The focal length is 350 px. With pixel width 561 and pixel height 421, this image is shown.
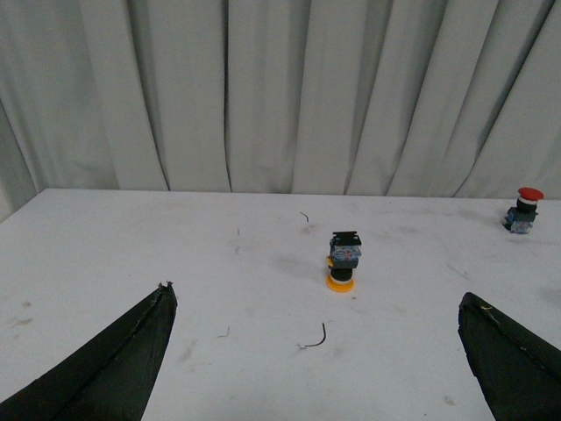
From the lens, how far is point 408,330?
1.383ft

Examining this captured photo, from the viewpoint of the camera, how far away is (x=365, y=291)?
477 millimetres

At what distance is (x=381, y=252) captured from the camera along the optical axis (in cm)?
55.5

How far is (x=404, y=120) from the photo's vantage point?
617 mm

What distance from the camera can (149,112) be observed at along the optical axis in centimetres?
59.9

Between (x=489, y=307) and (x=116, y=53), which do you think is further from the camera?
(x=116, y=53)

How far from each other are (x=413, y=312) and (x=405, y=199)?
31.6 cm

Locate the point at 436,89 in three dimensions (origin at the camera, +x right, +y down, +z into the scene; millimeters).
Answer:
(253, -205, 567)

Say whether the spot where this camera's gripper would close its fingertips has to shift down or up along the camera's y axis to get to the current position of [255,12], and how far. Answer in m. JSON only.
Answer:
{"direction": "up", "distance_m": 0.313}

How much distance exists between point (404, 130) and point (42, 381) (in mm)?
652

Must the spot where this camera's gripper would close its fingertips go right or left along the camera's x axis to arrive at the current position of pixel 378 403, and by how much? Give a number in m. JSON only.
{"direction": "right", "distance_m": 0.087}

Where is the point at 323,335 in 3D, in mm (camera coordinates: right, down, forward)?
(49, 141, 410)

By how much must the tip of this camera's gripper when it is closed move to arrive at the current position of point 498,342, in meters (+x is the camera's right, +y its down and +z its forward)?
(0.043, 0.009, -0.019)

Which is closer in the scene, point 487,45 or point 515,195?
point 487,45

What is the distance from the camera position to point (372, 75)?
57.0 cm

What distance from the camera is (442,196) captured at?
717mm

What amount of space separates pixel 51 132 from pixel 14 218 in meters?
0.163

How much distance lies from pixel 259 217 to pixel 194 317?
0.798ft

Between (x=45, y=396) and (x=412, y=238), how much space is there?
0.593 meters

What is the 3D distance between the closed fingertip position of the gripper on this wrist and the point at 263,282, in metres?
0.392

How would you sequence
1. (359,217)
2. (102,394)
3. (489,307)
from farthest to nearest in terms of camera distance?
(359,217)
(489,307)
(102,394)

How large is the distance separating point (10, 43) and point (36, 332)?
1.453 feet

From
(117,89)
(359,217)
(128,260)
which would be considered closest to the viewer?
(128,260)

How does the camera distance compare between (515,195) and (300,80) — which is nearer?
(300,80)

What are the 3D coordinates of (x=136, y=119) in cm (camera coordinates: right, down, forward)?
(-24.7, -16.3, 59.2)

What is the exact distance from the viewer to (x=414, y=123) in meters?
0.607

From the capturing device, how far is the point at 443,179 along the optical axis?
68.8 centimetres
